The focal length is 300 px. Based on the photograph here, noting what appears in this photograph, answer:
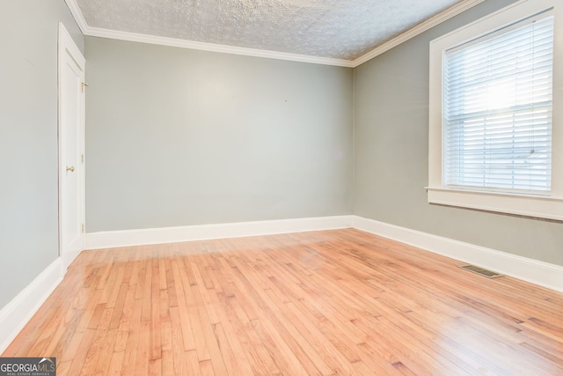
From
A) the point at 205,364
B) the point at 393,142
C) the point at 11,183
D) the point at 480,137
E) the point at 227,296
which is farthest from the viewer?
the point at 393,142

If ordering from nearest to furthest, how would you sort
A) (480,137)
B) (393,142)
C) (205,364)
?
1. (205,364)
2. (480,137)
3. (393,142)

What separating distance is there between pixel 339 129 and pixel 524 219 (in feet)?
9.40

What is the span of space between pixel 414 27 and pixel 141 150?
146 inches

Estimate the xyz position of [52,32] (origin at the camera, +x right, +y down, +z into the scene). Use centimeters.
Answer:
(-191, -130, 254)

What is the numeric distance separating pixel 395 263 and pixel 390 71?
2.62m

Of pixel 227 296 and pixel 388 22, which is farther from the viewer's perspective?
pixel 388 22

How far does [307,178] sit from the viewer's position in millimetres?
4812

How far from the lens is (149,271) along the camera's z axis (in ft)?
9.59

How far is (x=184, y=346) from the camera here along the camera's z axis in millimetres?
1683

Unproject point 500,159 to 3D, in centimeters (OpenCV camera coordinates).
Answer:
(207, -27, 288)

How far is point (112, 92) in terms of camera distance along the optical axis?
378 cm

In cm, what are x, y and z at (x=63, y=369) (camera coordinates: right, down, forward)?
(-105, 87, 147)

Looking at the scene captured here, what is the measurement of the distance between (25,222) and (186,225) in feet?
7.20

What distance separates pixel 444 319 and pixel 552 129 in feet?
5.92

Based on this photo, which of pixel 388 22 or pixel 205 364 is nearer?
pixel 205 364

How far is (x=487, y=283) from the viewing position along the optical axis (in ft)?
8.48

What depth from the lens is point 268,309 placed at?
2.13 m

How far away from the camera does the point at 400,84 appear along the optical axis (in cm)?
401

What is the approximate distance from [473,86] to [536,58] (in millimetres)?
575

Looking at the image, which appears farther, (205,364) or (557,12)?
(557,12)

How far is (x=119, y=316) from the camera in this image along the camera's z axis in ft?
6.65

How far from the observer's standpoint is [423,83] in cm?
366
